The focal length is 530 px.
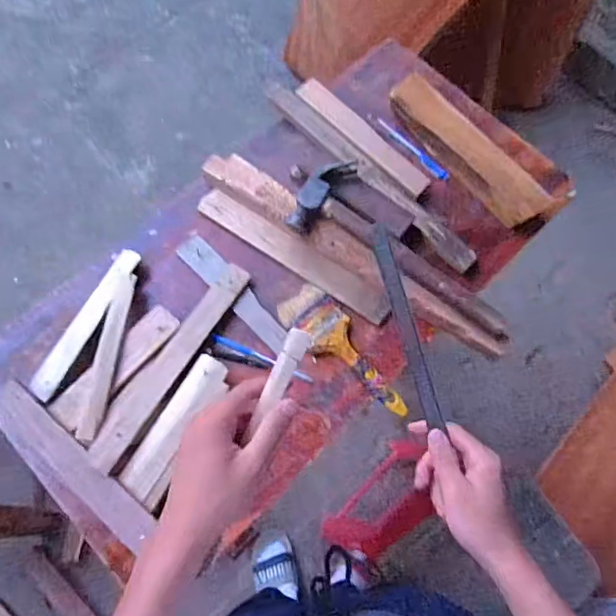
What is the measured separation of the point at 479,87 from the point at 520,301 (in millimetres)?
725

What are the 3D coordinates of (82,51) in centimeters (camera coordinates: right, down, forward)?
(-83.6, -95.3, 196.0)

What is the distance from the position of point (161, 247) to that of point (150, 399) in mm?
216

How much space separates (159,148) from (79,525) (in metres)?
1.496

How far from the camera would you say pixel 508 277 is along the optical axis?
1795mm

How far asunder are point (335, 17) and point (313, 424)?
5.012 feet

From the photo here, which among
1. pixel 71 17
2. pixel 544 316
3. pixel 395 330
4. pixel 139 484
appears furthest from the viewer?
pixel 71 17

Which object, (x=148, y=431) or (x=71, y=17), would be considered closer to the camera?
(x=148, y=431)

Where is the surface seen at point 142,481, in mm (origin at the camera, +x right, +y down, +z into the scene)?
(-192, 201, 615)

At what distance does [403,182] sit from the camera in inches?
30.06

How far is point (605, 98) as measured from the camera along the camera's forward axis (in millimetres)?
1955

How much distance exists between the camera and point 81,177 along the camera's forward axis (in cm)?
183.2

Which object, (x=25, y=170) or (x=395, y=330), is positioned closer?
(x=395, y=330)

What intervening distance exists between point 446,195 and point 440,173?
3.6 cm

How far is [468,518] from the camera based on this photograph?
0.495 metres

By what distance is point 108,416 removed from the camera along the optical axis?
2.087ft

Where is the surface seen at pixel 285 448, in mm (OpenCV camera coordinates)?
(-27, 172, 652)

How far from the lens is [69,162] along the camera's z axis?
1.846 m

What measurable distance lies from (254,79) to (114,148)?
0.565 metres

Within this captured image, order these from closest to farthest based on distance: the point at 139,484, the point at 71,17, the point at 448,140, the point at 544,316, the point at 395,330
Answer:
1. the point at 139,484
2. the point at 395,330
3. the point at 448,140
4. the point at 544,316
5. the point at 71,17

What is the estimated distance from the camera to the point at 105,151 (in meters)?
1.852

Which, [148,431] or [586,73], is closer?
[148,431]

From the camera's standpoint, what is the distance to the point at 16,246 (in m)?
1.752
